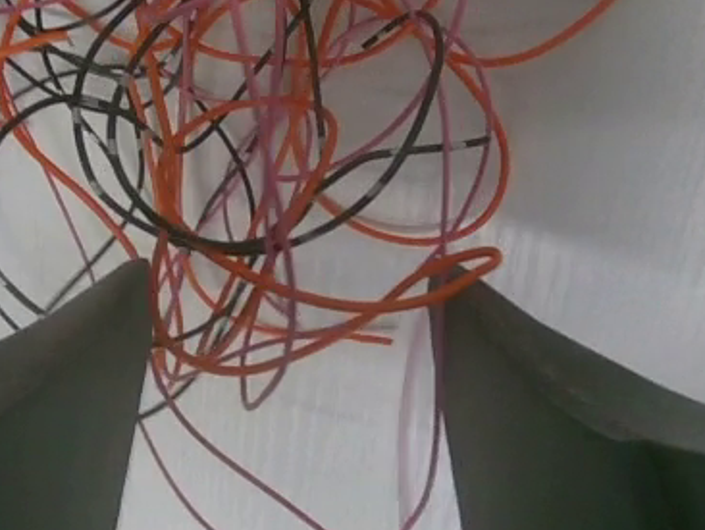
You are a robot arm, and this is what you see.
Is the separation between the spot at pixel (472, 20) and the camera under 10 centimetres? No
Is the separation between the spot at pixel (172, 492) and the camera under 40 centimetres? Yes
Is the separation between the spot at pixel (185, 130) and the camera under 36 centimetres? Yes
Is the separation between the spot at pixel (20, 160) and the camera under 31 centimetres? Yes
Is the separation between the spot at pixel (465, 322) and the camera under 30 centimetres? Yes
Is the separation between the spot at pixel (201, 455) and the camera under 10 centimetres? No
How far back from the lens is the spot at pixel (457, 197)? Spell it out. Eighteen centimetres
